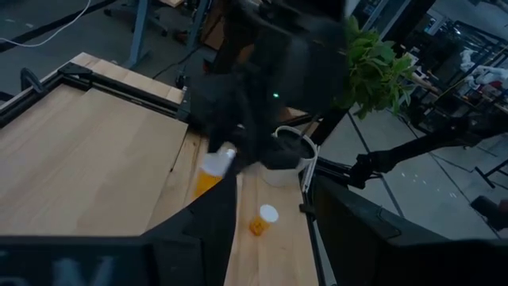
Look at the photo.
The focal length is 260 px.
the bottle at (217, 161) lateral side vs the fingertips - Left.
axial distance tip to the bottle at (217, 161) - 0.236 meters.
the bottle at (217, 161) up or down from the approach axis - Down.
